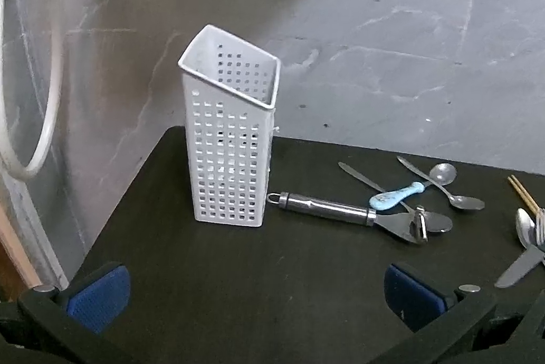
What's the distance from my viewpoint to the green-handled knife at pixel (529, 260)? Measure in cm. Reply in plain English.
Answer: The camera sees the green-handled knife at pixel (529, 260) at a depth of 35.4cm.
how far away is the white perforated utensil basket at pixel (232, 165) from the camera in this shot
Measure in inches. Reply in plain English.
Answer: From the lens, the white perforated utensil basket at pixel (232, 165) is about 14.0in away.
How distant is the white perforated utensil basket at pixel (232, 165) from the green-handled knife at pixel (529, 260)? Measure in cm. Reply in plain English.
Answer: The straight-line distance between the green-handled knife at pixel (529, 260) and the white perforated utensil basket at pixel (232, 165) is 34.4cm.
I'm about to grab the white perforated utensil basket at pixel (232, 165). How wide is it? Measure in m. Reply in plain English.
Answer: The estimated width of the white perforated utensil basket at pixel (232, 165) is 0.075m.
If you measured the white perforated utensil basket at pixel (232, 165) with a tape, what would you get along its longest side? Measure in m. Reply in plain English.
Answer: The overall length of the white perforated utensil basket at pixel (232, 165) works out to 0.196m.
